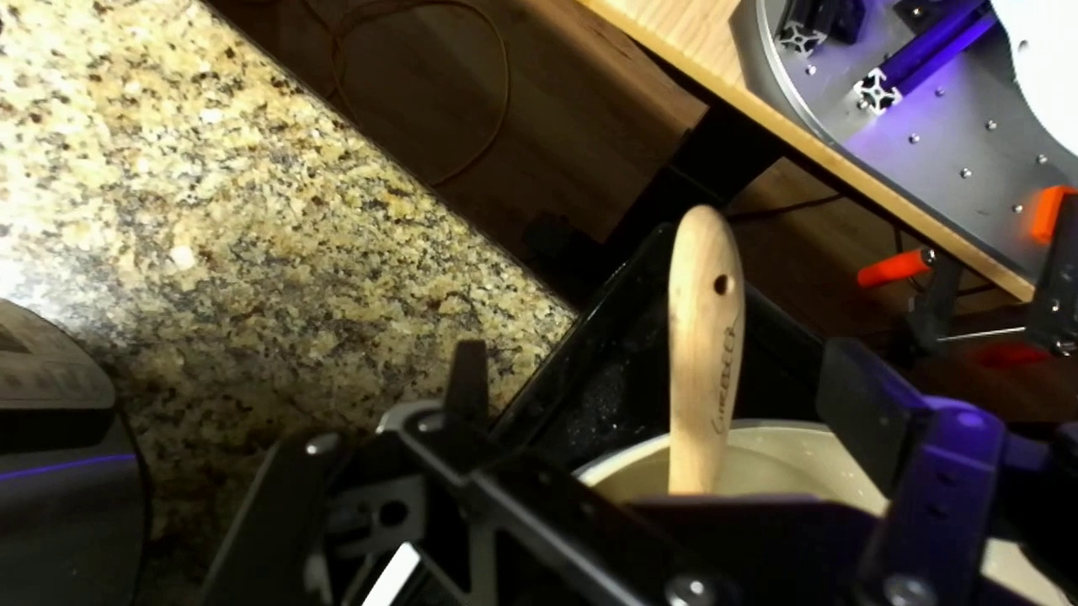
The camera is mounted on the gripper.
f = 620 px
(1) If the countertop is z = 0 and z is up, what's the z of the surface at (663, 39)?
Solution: 3.2 cm.
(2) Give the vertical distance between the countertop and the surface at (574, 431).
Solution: 5.4 cm.
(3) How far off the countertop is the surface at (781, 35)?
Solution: 5.0 cm.
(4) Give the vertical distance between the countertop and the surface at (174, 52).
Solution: 0.0 cm.
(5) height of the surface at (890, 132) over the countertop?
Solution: 4.3 cm.
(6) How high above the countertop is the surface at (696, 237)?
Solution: 21.8 cm.
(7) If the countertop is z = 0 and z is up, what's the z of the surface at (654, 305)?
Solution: 5.7 cm.
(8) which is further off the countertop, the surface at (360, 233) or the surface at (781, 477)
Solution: The surface at (781, 477).
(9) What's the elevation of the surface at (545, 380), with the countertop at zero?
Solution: 6.0 cm.
